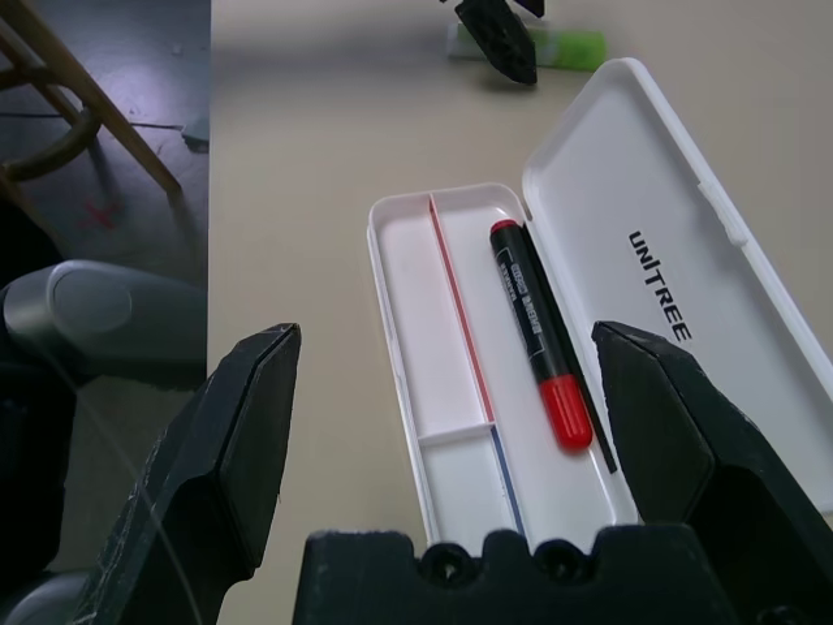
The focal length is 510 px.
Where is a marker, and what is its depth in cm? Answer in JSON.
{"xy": [560, 389], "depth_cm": 22.8}
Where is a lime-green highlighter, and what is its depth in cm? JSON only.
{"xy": [579, 51], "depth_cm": 34.8}
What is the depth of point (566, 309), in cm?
24.9
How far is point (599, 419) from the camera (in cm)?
22.6
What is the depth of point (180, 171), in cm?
134.0
